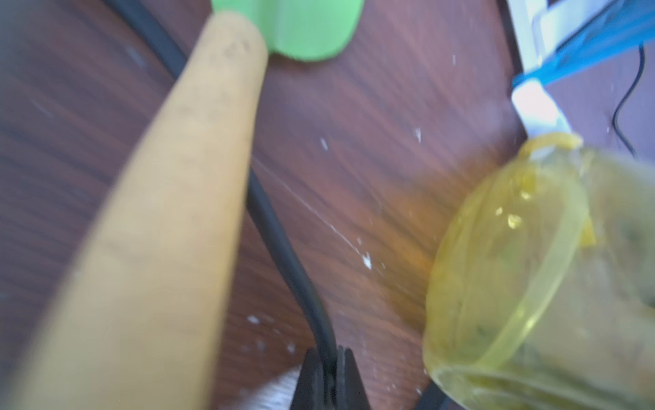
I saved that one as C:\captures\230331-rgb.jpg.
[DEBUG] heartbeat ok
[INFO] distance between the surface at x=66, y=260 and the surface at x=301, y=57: 96 mm
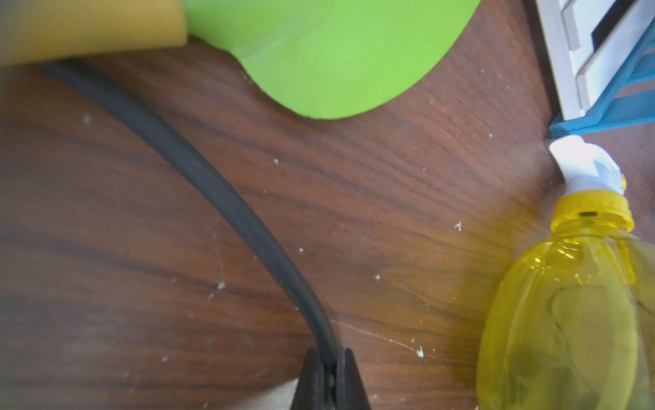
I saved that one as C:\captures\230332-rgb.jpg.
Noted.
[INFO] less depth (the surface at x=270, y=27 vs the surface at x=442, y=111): the surface at x=270, y=27
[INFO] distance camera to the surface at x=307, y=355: 85 mm
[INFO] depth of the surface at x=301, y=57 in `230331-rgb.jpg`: 88 mm
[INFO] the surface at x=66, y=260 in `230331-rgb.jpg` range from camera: 63 mm
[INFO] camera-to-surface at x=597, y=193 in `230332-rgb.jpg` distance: 131 mm
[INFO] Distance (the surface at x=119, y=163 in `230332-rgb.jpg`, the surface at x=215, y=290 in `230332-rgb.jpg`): 43 mm
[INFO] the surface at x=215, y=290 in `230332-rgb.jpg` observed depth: 75 mm
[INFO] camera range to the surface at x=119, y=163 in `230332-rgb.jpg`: 62 mm
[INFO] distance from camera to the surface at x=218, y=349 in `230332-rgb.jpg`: 77 mm
